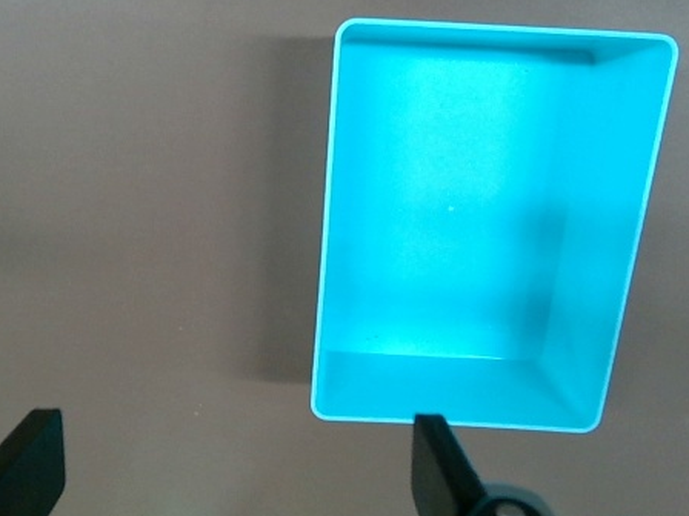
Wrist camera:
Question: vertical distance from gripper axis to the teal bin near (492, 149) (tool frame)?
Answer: You need 2.8 inches up.

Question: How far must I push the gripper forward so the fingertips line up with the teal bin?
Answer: 14.9 inches more.

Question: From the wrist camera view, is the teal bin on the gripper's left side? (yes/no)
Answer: No.

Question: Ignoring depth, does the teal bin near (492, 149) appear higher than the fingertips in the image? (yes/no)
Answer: Yes.

